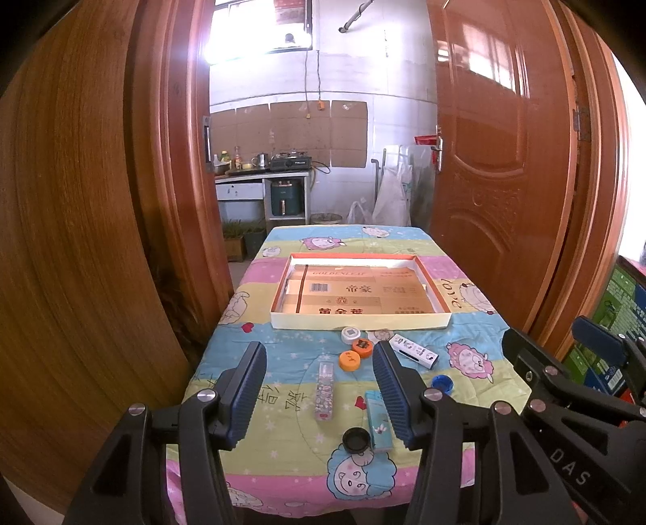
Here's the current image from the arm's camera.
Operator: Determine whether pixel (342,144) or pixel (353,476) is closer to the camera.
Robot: Pixel (353,476).
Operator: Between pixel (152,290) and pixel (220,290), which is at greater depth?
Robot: Pixel (220,290).
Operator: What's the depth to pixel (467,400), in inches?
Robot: Roughly 10.2 inches.
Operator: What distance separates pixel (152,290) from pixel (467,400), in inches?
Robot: Roughly 16.7 inches.
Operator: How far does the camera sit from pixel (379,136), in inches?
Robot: Roughly 78.0 inches.
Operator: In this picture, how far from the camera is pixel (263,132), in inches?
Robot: Roughly 77.7 inches.
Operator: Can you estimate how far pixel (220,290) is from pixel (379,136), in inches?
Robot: Roughly 86.6 inches.
